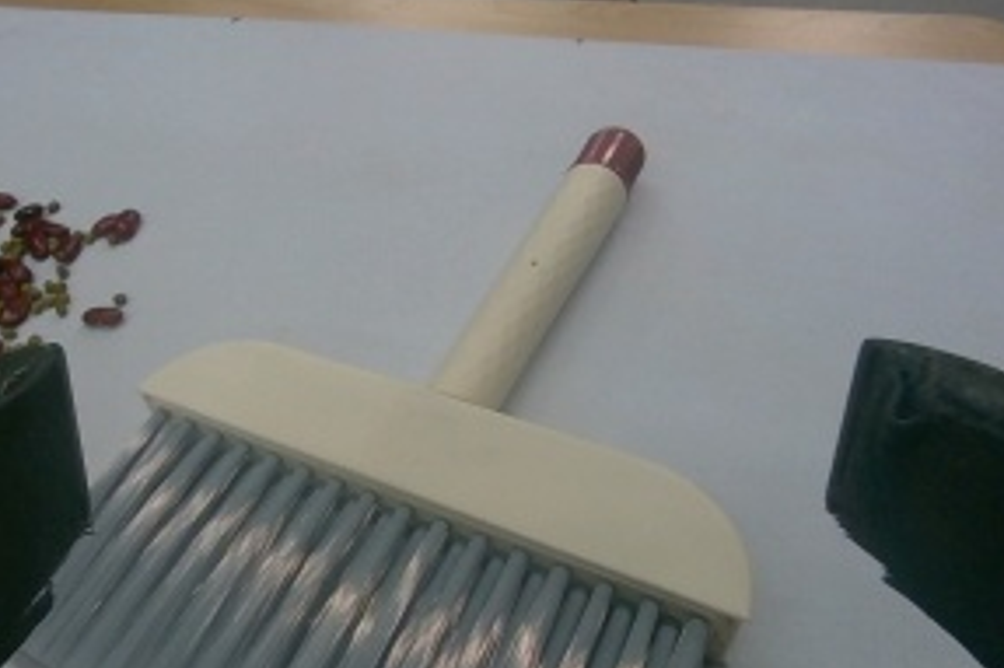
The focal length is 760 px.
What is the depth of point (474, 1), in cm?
47.4
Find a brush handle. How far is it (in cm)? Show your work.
Pixel: (498, 344)
Opposite edges: (519, 253), (573, 286)
Size in the image = sqrt((573 - 519)^2 + (286 - 253)^2) = 63 px
Physical size: about 1.9 cm
Distance = focal length * physical size / size in the image = 760 * 1.9 / 63 = 22.9 cm
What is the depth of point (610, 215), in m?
0.253
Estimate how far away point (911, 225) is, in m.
0.256
